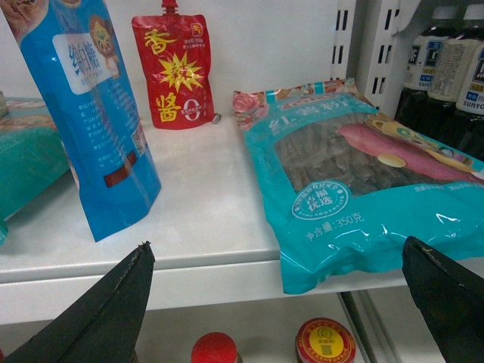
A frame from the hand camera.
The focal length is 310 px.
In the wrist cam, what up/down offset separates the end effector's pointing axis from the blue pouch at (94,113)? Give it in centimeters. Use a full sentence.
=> From the hand camera's perspective, the blue pouch at (94,113) is offset from the gripper centerline by 1.2 cm up.
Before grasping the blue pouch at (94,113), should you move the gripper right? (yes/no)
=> no
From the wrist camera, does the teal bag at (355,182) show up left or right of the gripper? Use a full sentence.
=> To line up with the teal bag at (355,182), the gripper must shift right.
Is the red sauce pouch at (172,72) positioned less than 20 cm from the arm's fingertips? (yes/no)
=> no
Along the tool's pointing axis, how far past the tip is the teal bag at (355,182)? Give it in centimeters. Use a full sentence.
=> The axial distance from the jaws to the teal bag at (355,182) is 12.3 cm.
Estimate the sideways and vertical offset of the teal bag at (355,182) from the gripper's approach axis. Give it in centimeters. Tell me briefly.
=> Move 7.2 cm right and 4.1 cm down.
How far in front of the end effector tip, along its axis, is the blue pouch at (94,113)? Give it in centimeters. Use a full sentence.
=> Only counting the approach direction, the blue pouch at (94,113) is forward of the fingertip plane by 12.3 cm.
